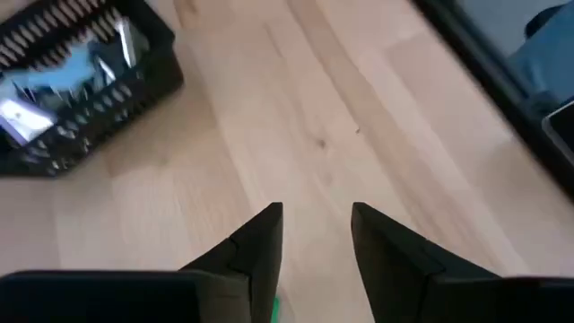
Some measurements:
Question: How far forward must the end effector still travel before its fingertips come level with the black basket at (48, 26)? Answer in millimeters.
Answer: 155 mm

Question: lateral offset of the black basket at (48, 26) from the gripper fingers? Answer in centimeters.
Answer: left 20.2 cm

